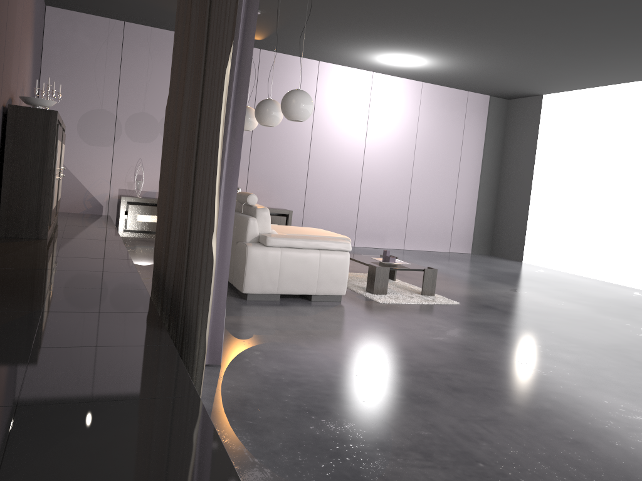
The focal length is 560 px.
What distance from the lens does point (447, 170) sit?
33.4 ft

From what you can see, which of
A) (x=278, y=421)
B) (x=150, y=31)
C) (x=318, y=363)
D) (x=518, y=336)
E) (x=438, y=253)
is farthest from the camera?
(x=438, y=253)

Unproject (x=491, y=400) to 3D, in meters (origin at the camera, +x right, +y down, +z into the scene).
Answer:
(0.86, 0.94, 2.80)

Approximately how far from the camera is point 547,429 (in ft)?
8.22

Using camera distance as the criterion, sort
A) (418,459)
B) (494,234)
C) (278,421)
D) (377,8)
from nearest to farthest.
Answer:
(418,459) → (278,421) → (377,8) → (494,234)

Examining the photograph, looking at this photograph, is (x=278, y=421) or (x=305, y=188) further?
(x=305, y=188)

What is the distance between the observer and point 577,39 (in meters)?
6.48

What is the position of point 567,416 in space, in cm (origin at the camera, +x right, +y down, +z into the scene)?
(120, 99, 269)

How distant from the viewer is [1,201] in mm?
4493

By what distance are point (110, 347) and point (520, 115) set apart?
967 centimetres

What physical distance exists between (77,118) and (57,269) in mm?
4901

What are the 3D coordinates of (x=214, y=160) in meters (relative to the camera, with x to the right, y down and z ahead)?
(-0.47, -0.23, 2.45)

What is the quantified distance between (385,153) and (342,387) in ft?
23.7

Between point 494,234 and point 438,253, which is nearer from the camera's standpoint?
point 438,253

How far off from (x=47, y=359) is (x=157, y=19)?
660 centimetres

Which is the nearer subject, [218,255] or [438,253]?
[218,255]

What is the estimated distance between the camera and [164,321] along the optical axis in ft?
11.1

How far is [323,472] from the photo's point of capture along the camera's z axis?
6.30 feet

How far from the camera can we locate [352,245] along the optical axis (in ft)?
31.3

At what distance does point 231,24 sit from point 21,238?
3.21 metres

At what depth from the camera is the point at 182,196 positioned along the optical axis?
325cm

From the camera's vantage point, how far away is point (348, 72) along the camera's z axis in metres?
9.25

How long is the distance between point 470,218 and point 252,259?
693cm
